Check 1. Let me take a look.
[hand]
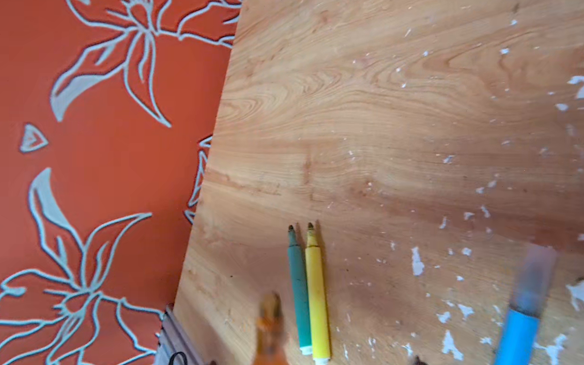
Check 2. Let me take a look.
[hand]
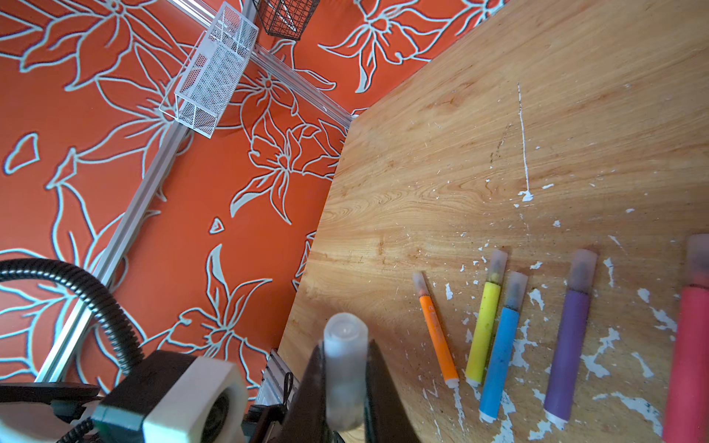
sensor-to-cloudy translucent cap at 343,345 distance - 8 cm
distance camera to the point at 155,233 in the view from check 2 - 59 cm
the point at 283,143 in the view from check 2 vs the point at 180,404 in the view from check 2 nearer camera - the point at 180,404 in the view from check 2
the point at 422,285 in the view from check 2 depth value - 34 cm
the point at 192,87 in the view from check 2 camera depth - 52 cm
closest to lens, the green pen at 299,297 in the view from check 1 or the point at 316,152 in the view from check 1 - the green pen at 299,297 in the view from check 1
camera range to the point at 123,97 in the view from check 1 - 58 cm
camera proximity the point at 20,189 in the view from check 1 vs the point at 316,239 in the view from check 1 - the point at 316,239 in the view from check 1
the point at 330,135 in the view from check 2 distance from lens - 87 cm
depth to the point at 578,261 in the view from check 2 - 22 cm
